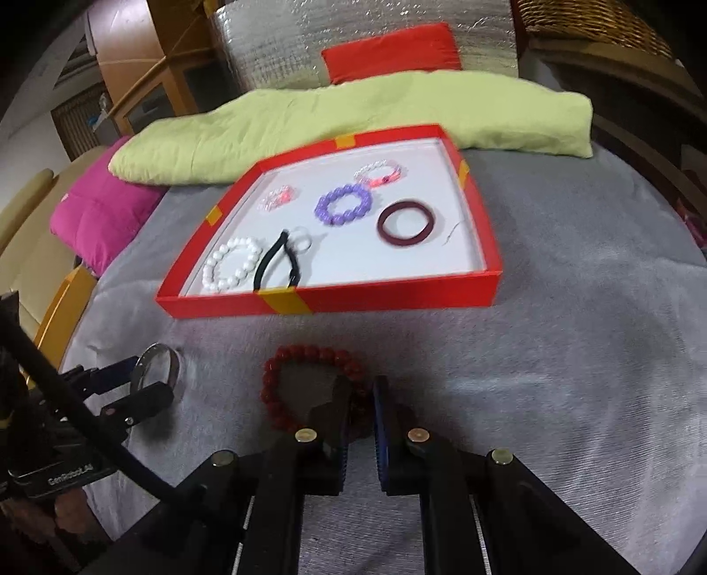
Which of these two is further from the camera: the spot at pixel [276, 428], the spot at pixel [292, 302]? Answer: spot at pixel [292, 302]
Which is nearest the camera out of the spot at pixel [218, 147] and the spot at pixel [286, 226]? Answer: spot at pixel [286, 226]
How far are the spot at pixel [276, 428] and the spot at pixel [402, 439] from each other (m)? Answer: 0.079
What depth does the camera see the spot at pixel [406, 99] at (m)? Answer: 0.302
